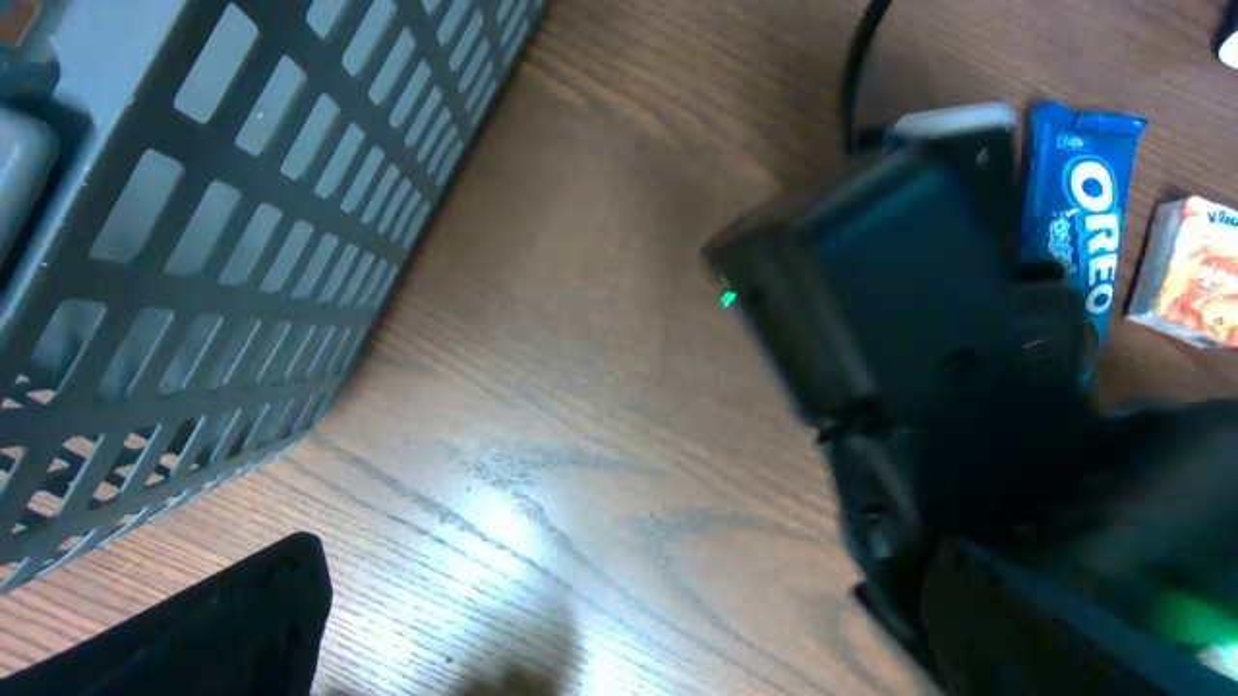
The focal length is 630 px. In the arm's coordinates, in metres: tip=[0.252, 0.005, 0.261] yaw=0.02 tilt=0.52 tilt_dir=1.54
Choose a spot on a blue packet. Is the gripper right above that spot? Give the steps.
Blue packet: at (1086, 142)
Going straight down, the gripper lands at: (604, 438)
Error right in the image: about 0.274 m
Error up in the image: about 0.175 m
Image right, in the arm's axes = (cos(yaw), sin(yaw)) = (cos(0.02), sin(0.02)) = (1.000, 0.020)
Image up, in the arm's axes = (-sin(yaw), cos(yaw)) = (-0.020, 1.000)
Move = error right * image right + error up * image up = 0.274 * (1.000, 0.020) + 0.175 * (-0.020, 1.000) = (0.271, 0.180) m
Target = tip + move = (0.252, 0.005) + (0.271, 0.180) = (0.523, 0.185) m
Distance to move = sqrt(0.271^2 + 0.180^2) = 0.325 m
Lined up (within 0.02 m)? 0.325 >= 0.02, so no
